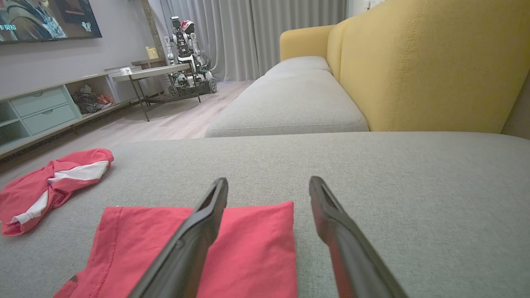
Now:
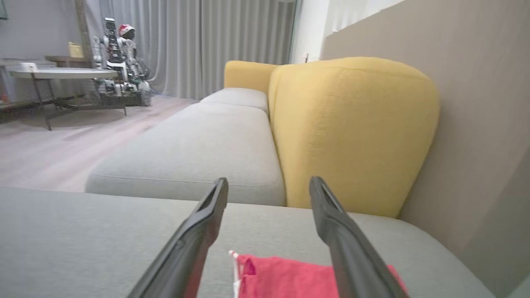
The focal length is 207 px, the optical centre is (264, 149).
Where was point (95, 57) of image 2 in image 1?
[168, 55]
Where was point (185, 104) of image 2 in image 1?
[245, 84]
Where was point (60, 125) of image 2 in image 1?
[154, 116]
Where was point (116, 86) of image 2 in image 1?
[188, 78]
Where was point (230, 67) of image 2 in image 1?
[285, 37]
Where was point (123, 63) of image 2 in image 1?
[191, 56]
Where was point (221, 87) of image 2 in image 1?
[277, 62]
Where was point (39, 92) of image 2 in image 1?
[136, 91]
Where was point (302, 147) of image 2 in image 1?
[390, 77]
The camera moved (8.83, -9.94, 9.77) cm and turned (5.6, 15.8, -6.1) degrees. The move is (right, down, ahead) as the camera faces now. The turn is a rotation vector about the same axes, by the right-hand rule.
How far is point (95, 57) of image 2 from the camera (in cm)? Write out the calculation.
Same point in image 1: (168, 55)
Lens distortion: too large to triangulate
Depth ≈ 226.8 cm
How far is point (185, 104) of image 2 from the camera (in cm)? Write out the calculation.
Same point in image 1: (245, 84)
Lens distortion: small
Without the rotation = (245, 84) rotated by (-5.6, -15.8, 6.1) degrees = (192, 98)
Disparity in x = 192 - 185 = 7 px, too small to triangulate
Depth ≈ 291.0 cm
